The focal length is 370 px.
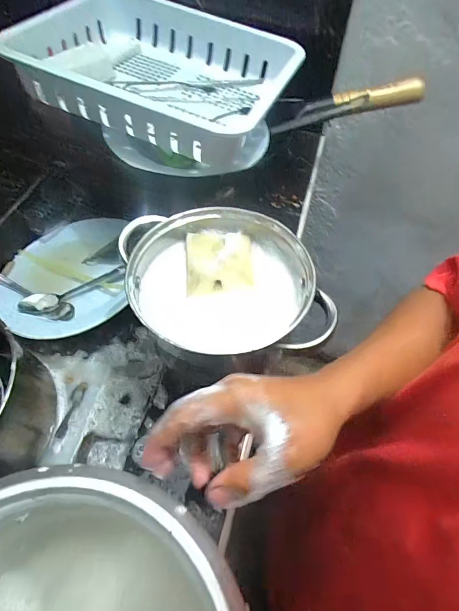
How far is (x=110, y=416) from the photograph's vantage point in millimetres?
489

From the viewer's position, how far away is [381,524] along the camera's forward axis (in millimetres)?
271

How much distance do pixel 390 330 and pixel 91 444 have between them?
1.245 feet

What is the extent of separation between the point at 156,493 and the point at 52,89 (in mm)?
566

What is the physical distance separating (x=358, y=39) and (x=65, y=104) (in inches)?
19.42

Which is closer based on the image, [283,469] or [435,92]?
[283,469]

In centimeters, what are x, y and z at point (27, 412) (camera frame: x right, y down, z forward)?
(-25.3, 13.4, 46.1)

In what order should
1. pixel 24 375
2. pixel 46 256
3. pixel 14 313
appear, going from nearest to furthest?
pixel 24 375
pixel 14 313
pixel 46 256

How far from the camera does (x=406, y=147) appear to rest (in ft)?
2.512

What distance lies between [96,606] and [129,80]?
0.730 m

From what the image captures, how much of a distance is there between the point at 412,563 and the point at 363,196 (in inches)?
30.97

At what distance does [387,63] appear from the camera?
679mm

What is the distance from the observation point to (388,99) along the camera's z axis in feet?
1.934

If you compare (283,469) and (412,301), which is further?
(412,301)

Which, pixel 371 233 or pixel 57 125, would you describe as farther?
pixel 371 233

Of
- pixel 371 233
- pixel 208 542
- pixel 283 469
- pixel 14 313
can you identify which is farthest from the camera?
pixel 371 233

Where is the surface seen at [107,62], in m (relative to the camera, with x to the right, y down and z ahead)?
(-0.219, -0.437, 0.661)

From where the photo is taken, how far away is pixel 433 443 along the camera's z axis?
23.8 cm

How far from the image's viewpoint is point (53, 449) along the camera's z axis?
1.508 ft

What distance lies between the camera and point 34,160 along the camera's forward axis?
0.644 metres

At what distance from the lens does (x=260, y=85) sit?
67.3 centimetres

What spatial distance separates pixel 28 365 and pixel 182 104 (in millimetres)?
471

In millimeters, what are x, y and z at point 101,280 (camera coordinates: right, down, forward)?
(-207, -40, 595)
